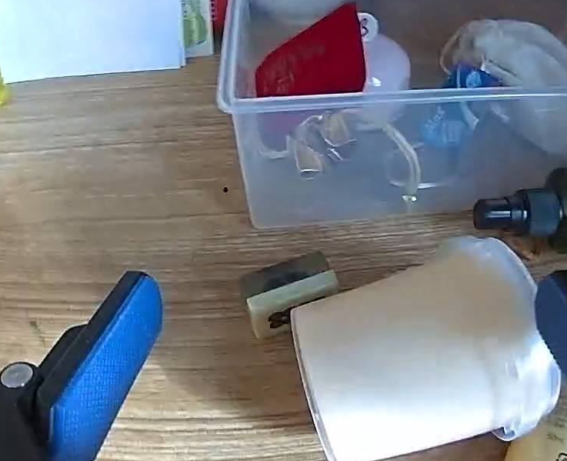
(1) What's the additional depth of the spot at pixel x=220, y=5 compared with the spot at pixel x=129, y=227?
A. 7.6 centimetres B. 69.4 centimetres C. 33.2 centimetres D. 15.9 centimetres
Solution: A
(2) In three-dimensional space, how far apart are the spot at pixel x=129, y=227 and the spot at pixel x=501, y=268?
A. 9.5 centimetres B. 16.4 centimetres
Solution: B
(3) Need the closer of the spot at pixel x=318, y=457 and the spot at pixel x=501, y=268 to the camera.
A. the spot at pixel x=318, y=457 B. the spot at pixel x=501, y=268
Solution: B
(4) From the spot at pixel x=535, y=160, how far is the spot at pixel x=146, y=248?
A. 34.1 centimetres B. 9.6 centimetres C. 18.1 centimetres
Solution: C
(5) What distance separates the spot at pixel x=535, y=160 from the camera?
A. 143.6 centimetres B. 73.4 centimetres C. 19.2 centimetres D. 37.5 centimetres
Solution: C
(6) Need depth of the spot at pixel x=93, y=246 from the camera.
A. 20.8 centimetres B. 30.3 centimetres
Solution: A
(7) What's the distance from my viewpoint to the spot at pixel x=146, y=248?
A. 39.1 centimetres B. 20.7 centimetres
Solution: B
